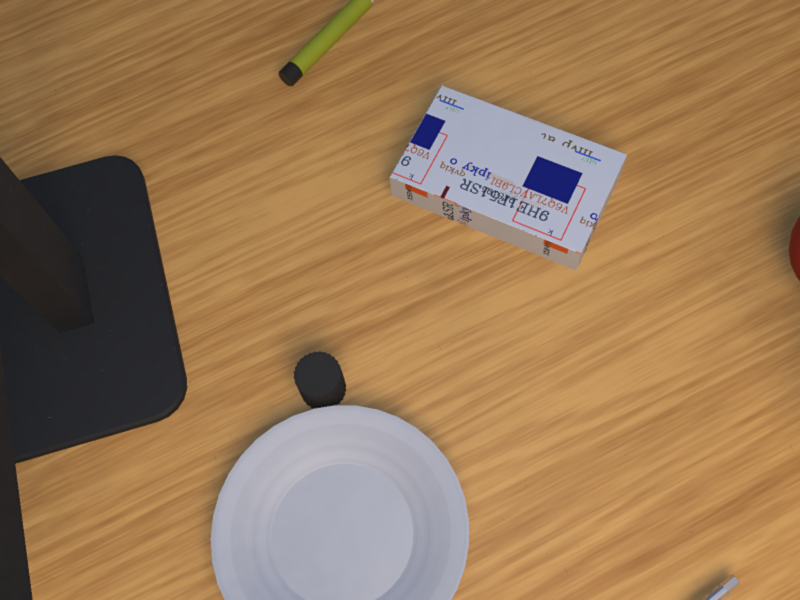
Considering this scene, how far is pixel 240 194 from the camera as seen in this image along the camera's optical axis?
726mm

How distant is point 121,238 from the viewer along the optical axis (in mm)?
705

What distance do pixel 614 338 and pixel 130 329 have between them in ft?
1.12

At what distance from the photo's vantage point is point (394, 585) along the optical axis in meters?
0.60

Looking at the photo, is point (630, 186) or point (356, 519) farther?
point (630, 186)

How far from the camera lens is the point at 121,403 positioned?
65.4cm

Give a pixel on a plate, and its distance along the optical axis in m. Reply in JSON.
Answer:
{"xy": [340, 513], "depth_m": 0.621}

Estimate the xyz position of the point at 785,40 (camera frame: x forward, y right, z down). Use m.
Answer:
(0.755, 0.305, -0.206)

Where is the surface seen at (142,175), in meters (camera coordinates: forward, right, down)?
(0.728, -0.197, -0.095)

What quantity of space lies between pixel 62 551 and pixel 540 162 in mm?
423

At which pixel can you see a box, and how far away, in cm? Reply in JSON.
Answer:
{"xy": [508, 176], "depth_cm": 68.6}

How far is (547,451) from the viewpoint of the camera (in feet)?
2.08

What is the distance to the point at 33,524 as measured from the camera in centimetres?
63.4

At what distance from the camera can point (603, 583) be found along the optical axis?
0.60 m

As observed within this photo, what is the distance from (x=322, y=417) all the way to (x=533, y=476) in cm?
14.5

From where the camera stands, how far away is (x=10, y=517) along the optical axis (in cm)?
50.2

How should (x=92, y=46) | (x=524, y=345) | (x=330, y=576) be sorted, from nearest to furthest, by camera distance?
(x=330, y=576), (x=524, y=345), (x=92, y=46)

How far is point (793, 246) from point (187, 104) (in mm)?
467

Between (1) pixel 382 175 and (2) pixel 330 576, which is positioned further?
(1) pixel 382 175
